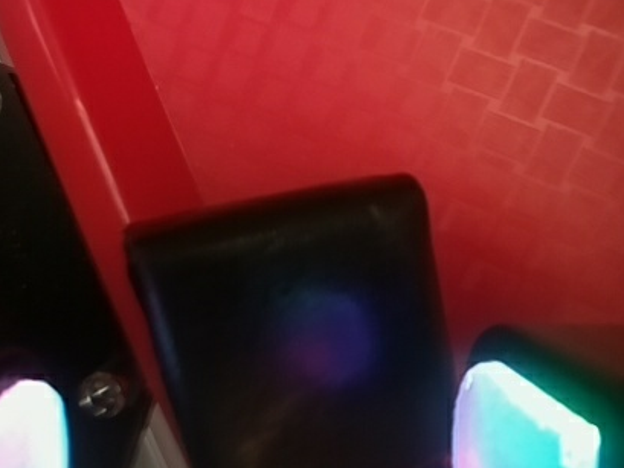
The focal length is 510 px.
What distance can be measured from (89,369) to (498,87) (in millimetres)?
92

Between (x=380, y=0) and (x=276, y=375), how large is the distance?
0.066 metres

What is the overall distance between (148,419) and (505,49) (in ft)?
0.326

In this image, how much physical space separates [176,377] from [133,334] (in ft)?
0.096

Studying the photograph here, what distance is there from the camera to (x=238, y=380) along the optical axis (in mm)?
69

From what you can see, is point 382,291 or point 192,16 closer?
point 382,291

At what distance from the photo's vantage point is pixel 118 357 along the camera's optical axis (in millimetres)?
94

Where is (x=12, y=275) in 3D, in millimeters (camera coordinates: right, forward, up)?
(-59, 93, -9)

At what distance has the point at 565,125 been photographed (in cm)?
8.9

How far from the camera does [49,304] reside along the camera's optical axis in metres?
0.094

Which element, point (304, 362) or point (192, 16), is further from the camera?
point (192, 16)

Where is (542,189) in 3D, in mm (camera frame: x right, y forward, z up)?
(40, 92, 8)

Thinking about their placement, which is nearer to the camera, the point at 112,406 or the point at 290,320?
the point at 290,320

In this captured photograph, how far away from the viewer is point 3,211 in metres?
0.091

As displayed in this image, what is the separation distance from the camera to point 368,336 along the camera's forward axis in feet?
0.241

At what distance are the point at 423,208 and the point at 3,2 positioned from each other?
0.082 meters

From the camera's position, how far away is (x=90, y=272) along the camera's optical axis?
0.300 ft

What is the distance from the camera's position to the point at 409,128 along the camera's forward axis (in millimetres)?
92

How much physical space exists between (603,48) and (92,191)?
92mm

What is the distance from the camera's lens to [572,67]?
0.286 feet

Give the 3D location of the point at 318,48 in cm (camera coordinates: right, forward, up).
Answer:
(0.1, 9.1, 3.4)
